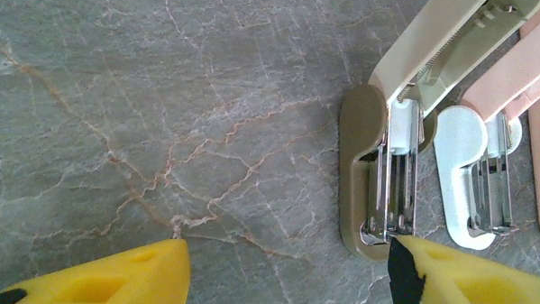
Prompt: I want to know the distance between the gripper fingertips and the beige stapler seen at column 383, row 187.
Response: roughly 5 centimeters

